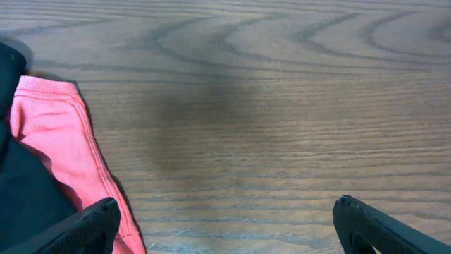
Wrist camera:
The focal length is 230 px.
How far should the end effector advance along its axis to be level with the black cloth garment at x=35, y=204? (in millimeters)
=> 80 mm
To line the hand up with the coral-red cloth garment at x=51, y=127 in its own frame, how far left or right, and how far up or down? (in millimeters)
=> left 180 mm, then down 29 mm
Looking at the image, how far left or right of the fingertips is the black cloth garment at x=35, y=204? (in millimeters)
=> left 171 mm
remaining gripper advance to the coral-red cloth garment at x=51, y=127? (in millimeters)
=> 136 mm
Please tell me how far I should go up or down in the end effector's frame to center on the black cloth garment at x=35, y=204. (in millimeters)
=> down 79 mm
